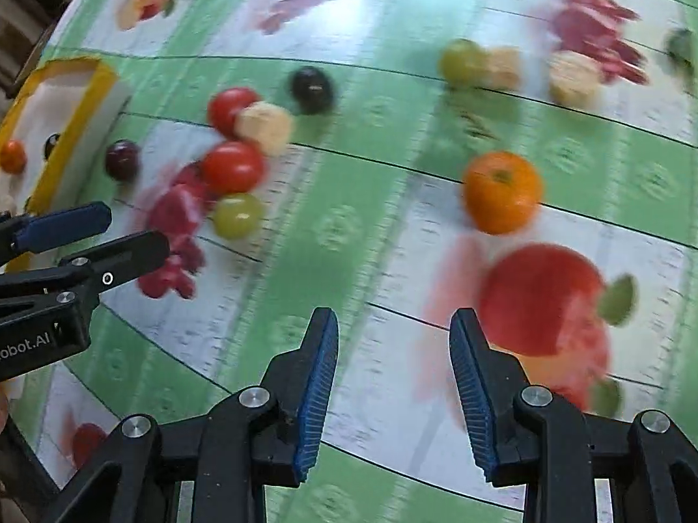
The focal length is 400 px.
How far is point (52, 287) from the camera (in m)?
0.104
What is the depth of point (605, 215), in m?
0.171
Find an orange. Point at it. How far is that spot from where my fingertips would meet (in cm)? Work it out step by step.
Where the fingertips would meet: pixel (390, 329), depth ≈ 12.9 cm
Orange: pixel (501, 181), depth ≈ 15.6 cm
Forward = object depth − fingertip depth = 15.6 − 12.9 = 2.7 cm
Right of the fingertips ≈ 4.5 cm
Down from the fingertips ≈ -5.1 cm
Total distance = √(forward² + right² + down²) = √(2.7² + 4.5² + (-5.1)²) = 7.3 cm
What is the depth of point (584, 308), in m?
0.159
